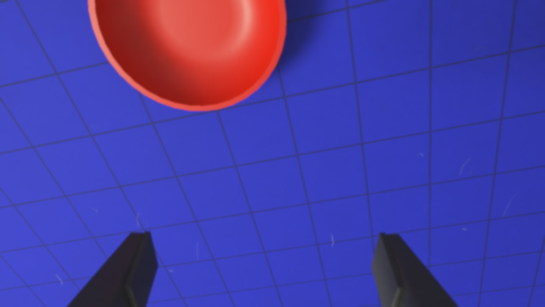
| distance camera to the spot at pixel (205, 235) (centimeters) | 28.5 |
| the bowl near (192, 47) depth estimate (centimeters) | 20.2 |
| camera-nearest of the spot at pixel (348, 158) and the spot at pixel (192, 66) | spot at pixel (192, 66) |
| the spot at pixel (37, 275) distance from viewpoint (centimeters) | 31.4 |
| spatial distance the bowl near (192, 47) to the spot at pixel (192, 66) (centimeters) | 1.1 |
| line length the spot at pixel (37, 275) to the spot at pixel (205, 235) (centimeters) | 15.6 |
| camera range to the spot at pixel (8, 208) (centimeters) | 27.4 |
